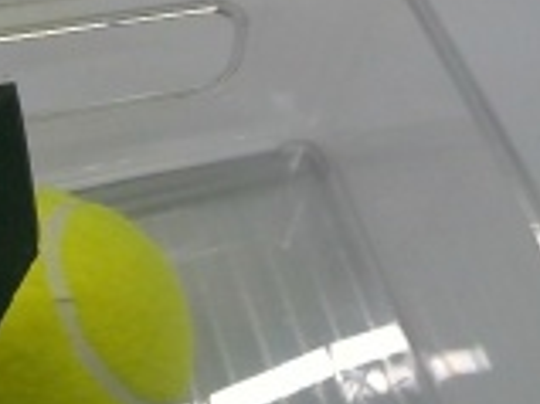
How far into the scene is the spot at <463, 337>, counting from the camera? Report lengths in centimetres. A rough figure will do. 21 centimeters
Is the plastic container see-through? Yes, it's clear.
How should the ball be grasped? Close the gripper around opposite sides of the ball with moderate force, since it is round and could roll away.
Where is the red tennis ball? The tennis ball is bright yellow-green, not red, and it's at the lower left.
